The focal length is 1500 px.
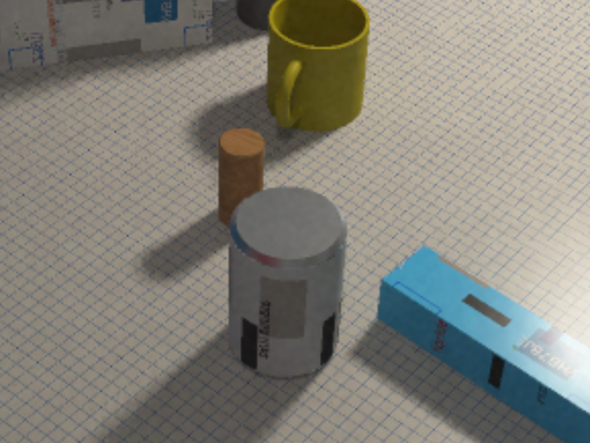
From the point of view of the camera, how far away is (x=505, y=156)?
1157mm

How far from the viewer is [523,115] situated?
1194mm

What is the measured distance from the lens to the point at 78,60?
122.0 cm

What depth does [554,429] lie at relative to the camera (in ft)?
3.132

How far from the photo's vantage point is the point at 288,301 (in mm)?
930

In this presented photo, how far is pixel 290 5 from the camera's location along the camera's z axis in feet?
3.831

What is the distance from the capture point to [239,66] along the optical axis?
4.019 feet

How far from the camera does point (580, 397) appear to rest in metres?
0.933
